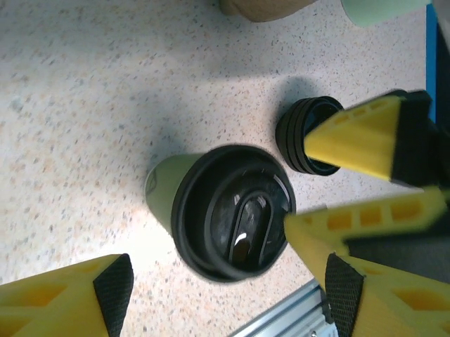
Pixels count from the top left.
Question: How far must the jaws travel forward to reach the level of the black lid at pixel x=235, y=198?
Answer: Around 6.1 cm forward.

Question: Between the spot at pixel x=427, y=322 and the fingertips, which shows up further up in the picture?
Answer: The fingertips are further up in the picture.

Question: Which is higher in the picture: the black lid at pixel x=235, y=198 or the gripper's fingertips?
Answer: The black lid at pixel x=235, y=198 is higher in the picture.

